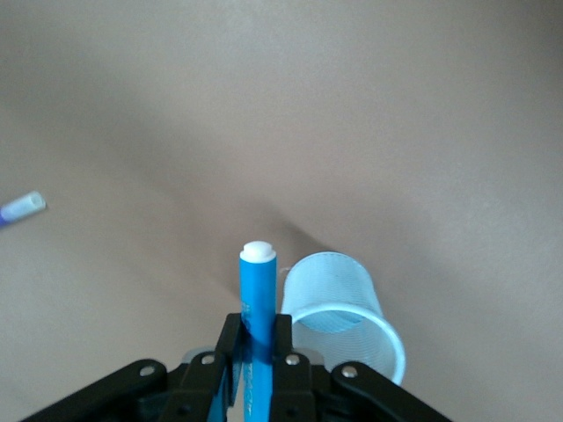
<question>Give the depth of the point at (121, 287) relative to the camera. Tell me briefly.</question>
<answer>Approximately 33.6 cm.</answer>
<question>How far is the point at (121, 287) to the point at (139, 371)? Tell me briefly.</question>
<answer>25.6 cm or so.</answer>
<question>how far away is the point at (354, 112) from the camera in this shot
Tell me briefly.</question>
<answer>About 27.3 cm from the camera.</answer>
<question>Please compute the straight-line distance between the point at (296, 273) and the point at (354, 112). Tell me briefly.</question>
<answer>It's about 13.9 cm.</answer>
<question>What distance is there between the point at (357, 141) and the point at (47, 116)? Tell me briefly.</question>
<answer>I'd say 27.1 cm.</answer>
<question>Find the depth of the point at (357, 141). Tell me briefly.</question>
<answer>Roughly 27.8 cm.</answer>
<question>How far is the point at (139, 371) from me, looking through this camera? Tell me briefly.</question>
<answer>Roughly 10.8 cm.</answer>
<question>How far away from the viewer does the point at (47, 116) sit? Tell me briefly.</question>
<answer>Around 29.8 cm.</answer>
